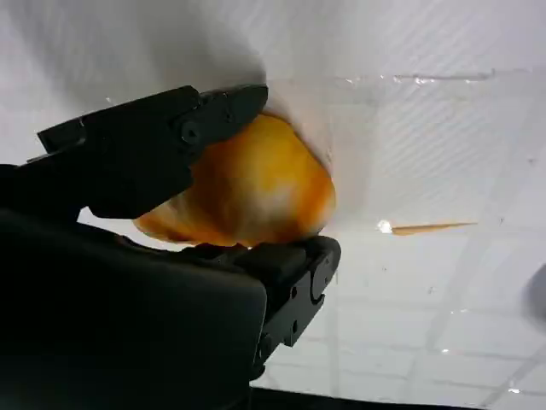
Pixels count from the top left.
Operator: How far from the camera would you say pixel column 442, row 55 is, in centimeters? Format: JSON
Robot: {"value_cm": 12}
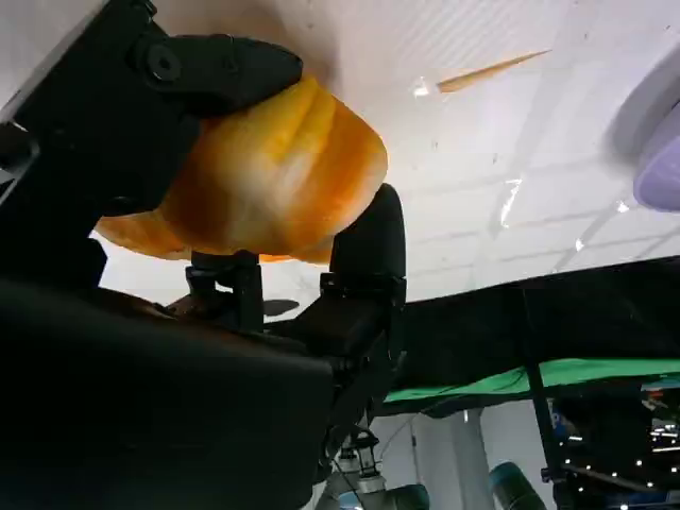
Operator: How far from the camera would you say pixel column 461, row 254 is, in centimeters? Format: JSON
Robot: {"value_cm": 37}
